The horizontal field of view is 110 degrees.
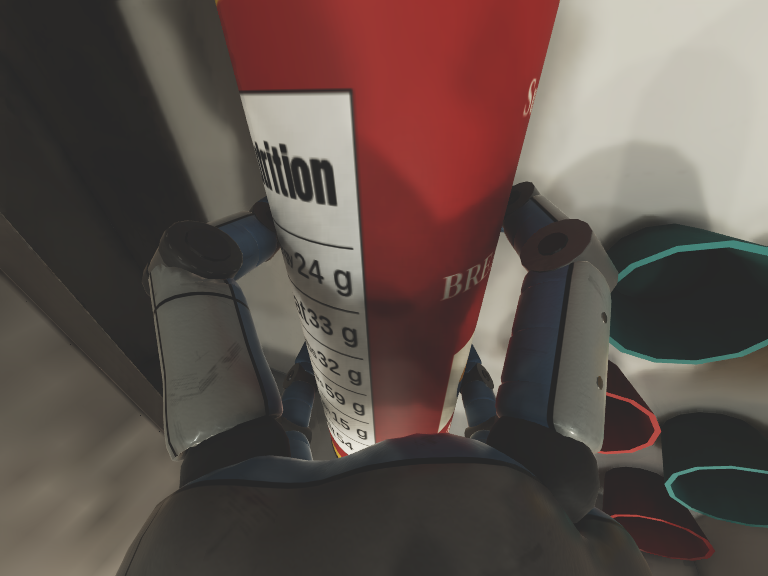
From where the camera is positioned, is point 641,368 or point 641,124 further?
point 641,368

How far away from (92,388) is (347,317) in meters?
0.070

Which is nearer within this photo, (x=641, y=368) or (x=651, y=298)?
(x=651, y=298)

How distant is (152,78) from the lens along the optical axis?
5.75 inches

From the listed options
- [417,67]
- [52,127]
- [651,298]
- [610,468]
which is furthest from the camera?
[52,127]

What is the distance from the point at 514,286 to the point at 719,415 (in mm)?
114

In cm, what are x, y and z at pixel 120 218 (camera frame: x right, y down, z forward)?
(-23.1, -6.1, 23.8)

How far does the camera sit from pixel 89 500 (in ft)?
0.254

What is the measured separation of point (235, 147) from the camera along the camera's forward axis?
0.151m

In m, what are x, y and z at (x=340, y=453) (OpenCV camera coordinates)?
(-0.023, 0.087, 0.142)

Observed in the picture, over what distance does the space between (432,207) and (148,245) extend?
0.294 m

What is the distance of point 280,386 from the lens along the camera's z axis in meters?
0.275

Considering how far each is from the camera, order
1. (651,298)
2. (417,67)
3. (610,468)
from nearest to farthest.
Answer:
(417,67) < (651,298) < (610,468)

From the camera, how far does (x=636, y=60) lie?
0.080 m

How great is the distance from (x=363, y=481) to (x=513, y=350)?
0.118 feet

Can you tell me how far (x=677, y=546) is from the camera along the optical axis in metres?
0.161

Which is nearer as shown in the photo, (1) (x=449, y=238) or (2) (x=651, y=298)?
(1) (x=449, y=238)

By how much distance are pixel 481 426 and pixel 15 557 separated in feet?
0.449

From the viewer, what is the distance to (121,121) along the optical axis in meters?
0.172

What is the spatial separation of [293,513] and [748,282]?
0.463 ft

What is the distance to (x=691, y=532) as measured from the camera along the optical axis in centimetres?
14.2

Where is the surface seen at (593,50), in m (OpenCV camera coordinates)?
(0.063, -0.072, 0.082)

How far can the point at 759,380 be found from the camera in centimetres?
11.7
